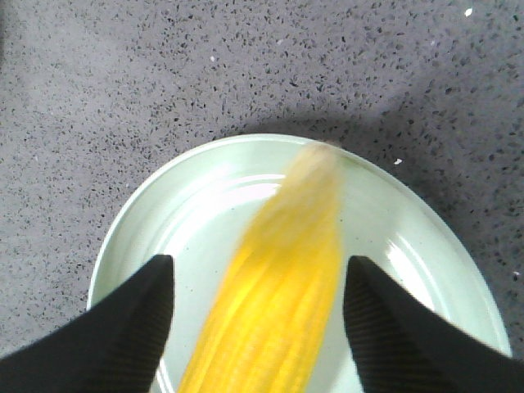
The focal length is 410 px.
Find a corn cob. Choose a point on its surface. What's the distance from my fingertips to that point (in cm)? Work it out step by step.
Where the fingertips would meet: at (262, 283), depth ~ 12.0 cm
Corn cob: at (260, 337), depth ~ 15.5 cm
Forward = object depth - fingertip depth = 15.5 - 12.0 = 3.5 cm
Right of the fingertips ~ -0.1 cm
Down from the fingertips ~ 2.9 cm
Straight-line distance = sqrt(forward**2 + right**2 + down**2) = sqrt(3.5**2 + (-0.1)**2 + 2.9**2) = 4.5 cm
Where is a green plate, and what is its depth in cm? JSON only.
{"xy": [190, 212], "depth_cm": 21.3}
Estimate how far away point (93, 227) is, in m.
0.26
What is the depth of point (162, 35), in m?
0.25
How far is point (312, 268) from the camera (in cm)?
15.2
